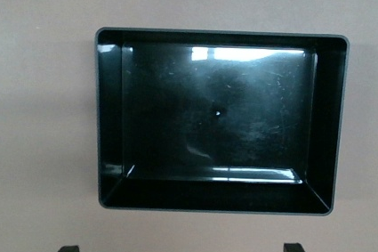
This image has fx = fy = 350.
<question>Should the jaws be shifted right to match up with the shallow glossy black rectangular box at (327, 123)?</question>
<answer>Yes.</answer>
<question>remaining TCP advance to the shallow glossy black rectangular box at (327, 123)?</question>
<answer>33.0 cm.</answer>
